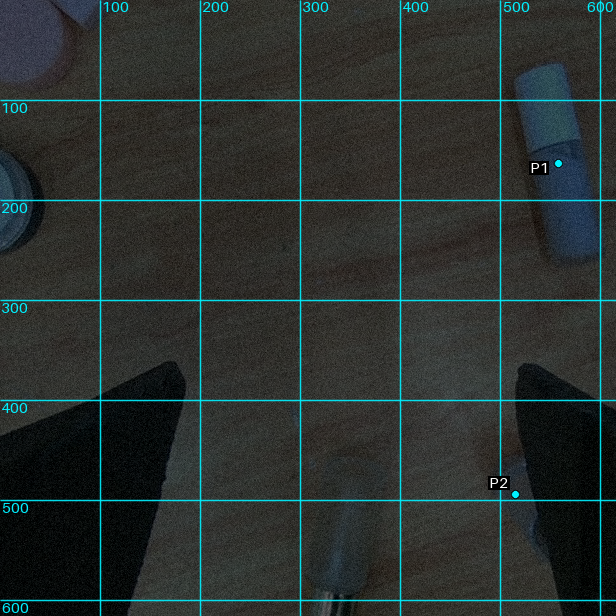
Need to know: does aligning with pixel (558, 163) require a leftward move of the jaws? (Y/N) N
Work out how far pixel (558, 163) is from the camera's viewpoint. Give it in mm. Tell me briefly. 318 mm or so.
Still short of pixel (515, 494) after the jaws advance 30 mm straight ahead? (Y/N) Y
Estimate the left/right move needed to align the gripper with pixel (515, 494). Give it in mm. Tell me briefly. Roughly 90 mm right.
